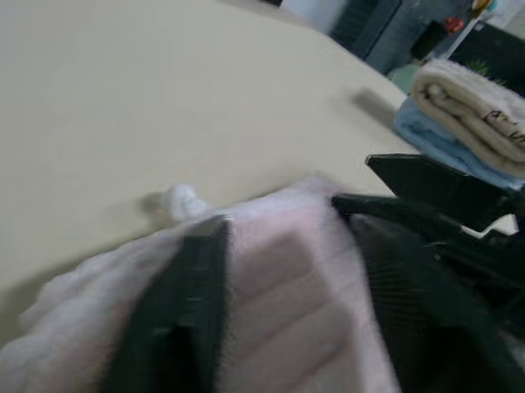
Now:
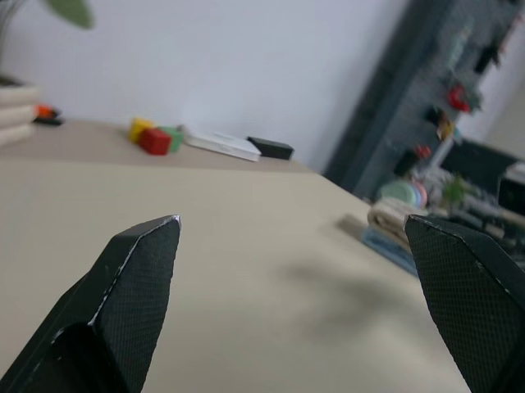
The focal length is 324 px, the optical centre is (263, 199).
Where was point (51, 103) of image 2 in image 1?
out of view
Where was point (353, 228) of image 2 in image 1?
[376, 110]
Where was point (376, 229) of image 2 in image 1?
[425, 109]
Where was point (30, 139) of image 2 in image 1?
out of view
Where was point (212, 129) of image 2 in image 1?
out of view
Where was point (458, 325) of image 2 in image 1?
on the gripper
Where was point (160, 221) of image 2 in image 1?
on the gripper
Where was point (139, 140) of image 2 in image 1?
out of view
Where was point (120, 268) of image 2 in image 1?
on the gripper
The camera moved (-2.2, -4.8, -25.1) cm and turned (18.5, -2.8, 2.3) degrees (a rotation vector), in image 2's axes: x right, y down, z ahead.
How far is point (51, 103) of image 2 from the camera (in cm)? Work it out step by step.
Match in image 1: out of view, so can't triangulate
Depth ≈ 57.4 cm
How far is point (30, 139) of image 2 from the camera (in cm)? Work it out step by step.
Match in image 1: out of view, so can't triangulate
Depth ≈ 47.2 cm
